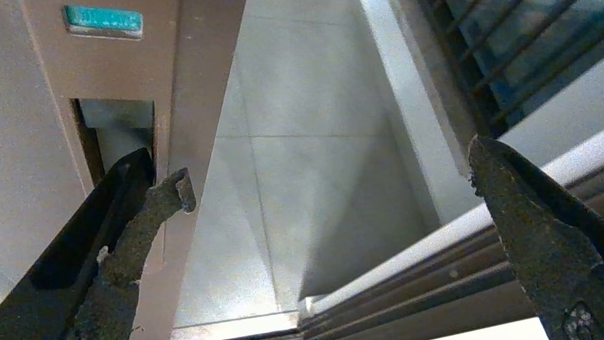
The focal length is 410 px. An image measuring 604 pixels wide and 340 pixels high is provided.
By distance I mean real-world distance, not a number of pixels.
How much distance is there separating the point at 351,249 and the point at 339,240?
5.1 cm

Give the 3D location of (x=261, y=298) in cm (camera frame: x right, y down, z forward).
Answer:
(-12.2, 38.1, 120.4)

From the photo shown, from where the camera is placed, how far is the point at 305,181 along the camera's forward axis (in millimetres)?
1400

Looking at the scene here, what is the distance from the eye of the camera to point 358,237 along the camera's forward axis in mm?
1377

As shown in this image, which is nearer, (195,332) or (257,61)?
(195,332)

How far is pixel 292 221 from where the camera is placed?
1326 mm

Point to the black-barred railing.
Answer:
(513, 16)

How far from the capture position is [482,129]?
1263 millimetres

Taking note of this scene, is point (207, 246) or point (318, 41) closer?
point (207, 246)

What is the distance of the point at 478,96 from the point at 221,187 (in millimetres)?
869

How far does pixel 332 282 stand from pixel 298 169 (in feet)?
1.288

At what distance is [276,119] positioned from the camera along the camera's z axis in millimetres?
1463

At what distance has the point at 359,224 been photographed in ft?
4.586

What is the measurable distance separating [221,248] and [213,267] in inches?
2.41

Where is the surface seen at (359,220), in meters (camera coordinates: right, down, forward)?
(0.197, 0.173, 1.402)

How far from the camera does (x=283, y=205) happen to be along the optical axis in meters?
1.341

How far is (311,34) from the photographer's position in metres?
1.678
